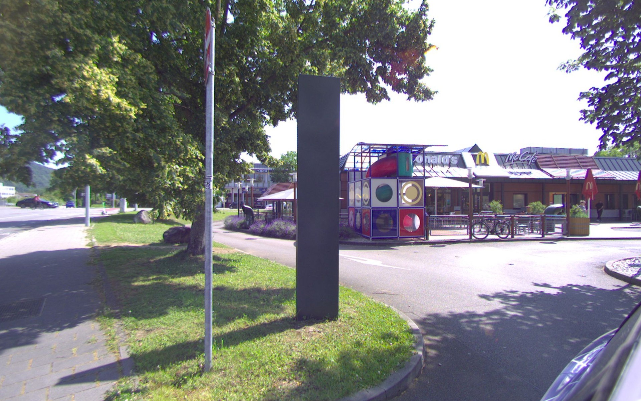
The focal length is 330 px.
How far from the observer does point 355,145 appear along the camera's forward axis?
15.6 m

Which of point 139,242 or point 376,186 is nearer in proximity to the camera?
point 139,242

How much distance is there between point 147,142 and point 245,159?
279 inches

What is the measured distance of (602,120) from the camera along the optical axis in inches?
287

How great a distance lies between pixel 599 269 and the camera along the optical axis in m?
8.22

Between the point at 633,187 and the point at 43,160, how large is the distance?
38921mm

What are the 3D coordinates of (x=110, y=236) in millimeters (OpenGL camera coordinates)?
(-7141, -1330, -11499)

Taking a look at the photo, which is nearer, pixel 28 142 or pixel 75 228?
pixel 28 142

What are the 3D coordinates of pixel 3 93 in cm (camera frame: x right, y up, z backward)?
(-300, 95, -318)

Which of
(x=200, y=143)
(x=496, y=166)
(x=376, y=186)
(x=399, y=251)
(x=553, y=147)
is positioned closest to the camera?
(x=200, y=143)

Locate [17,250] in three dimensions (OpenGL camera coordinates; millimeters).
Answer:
(-7959, -1389, -8828)

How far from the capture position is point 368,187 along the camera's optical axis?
13.8 m

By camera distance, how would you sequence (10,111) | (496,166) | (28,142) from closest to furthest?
(10,111) → (28,142) → (496,166)

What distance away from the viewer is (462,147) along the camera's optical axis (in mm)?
28146

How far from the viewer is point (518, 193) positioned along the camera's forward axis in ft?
92.0

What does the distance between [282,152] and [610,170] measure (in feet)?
161

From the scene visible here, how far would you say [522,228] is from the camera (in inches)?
650

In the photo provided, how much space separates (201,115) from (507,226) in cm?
1495

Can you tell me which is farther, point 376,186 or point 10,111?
point 376,186

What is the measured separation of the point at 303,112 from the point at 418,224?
1182 centimetres

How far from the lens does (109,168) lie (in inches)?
143

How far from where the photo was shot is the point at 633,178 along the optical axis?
85.7 feet

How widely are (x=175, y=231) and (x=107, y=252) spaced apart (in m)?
2.47
